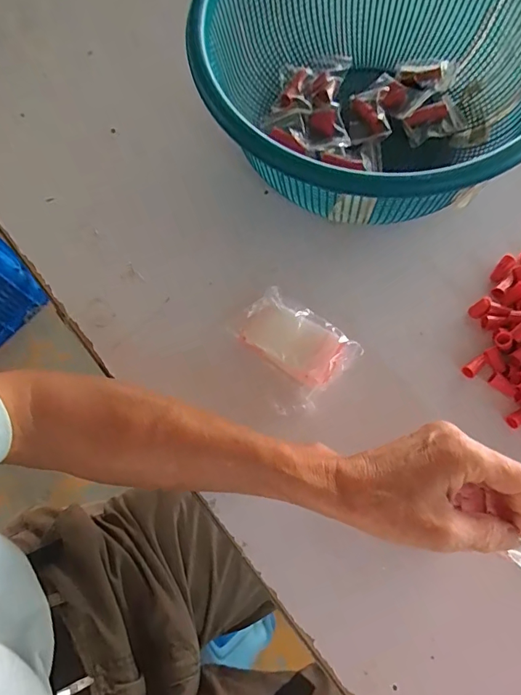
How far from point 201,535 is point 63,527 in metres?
0.134

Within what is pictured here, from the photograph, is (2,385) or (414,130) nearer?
(2,385)

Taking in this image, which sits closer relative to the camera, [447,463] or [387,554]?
[447,463]

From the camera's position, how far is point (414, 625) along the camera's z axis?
0.981 feet

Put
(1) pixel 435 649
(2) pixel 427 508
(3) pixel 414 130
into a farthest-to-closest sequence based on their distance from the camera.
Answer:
(3) pixel 414 130, (1) pixel 435 649, (2) pixel 427 508

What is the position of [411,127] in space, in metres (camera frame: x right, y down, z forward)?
(0.144, -0.202, 0.447)

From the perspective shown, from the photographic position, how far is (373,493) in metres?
0.264

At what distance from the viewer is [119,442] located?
295 mm

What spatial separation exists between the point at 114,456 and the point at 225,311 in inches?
6.14

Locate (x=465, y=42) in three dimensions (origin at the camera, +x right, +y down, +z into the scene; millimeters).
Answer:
(194, -281, 456)

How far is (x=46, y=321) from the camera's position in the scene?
1.320 meters

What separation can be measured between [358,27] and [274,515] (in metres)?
0.470

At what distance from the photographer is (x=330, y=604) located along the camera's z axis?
0.309 meters

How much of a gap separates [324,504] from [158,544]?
0.252m

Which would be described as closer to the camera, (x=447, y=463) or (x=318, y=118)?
(x=447, y=463)

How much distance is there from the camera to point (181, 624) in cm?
39.1

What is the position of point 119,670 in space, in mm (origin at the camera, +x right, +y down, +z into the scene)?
(-120, 277, 346)

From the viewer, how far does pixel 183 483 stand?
30.2 cm

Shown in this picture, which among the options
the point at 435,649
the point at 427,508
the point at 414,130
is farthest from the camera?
the point at 414,130

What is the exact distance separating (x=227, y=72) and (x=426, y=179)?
0.762 ft

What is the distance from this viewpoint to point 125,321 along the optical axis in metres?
0.410

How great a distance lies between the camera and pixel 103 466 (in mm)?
311

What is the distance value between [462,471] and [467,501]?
0.067m
